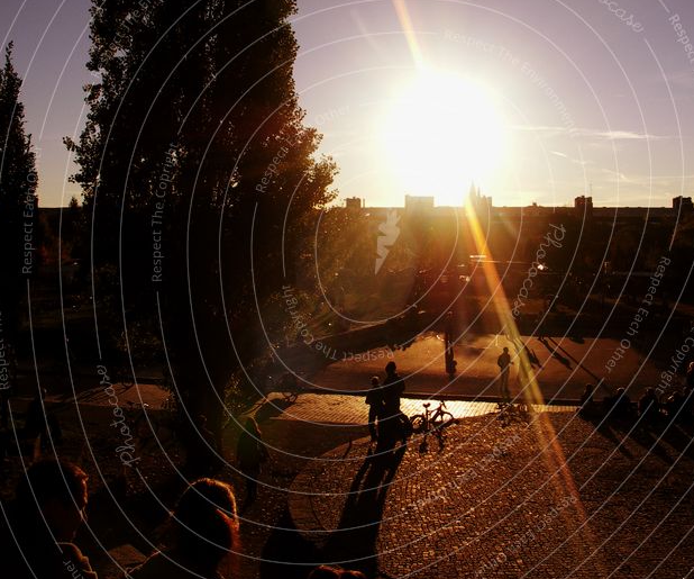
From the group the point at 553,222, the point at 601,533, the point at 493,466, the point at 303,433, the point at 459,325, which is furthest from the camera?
the point at 553,222

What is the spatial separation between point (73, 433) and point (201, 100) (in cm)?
979

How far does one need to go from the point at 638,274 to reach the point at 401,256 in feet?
91.4

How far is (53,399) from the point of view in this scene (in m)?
23.0

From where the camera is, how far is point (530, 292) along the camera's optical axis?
54.0 meters

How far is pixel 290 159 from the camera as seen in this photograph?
1562 cm

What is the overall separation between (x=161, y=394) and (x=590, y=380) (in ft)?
52.3

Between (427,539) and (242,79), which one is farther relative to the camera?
(242,79)

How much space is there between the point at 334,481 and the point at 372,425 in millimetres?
3224

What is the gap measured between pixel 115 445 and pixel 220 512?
13.9 m

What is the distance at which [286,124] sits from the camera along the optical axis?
1561 centimetres

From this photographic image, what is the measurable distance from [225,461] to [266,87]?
8.59 metres

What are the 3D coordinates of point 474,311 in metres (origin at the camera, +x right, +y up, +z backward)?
(8.81, -1.55, -45.04)

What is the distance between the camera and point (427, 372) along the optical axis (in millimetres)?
27567

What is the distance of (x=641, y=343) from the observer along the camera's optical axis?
34.7m

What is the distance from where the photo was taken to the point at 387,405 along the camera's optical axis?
50.3 ft

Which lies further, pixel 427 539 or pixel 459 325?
pixel 459 325

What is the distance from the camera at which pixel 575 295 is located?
168 feet

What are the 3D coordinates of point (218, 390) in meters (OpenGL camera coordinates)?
(-2.95, -2.32, -15.42)

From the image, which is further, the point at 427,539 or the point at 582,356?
the point at 582,356

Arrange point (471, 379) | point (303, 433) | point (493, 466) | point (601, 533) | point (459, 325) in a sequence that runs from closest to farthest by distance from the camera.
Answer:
point (601, 533) < point (493, 466) < point (303, 433) < point (471, 379) < point (459, 325)

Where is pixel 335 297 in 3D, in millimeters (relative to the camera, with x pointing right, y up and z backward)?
(-754, -514, -43525)

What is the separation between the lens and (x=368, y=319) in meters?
42.2
